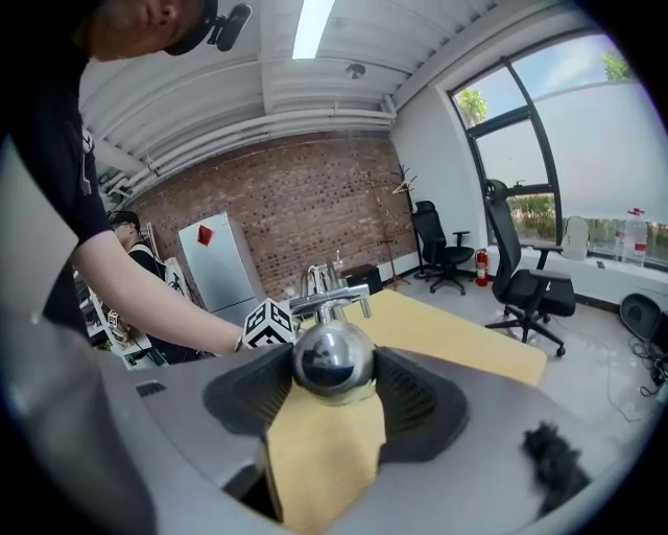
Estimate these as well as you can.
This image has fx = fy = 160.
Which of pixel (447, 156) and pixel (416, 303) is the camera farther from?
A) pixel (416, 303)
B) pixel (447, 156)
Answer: B
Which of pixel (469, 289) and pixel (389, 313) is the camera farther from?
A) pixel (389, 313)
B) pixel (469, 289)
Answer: B
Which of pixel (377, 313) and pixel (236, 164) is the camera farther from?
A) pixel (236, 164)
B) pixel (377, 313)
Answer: A
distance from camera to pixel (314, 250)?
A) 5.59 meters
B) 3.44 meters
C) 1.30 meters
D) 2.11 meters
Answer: D
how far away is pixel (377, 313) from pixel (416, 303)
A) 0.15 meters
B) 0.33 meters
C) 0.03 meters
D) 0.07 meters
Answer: A
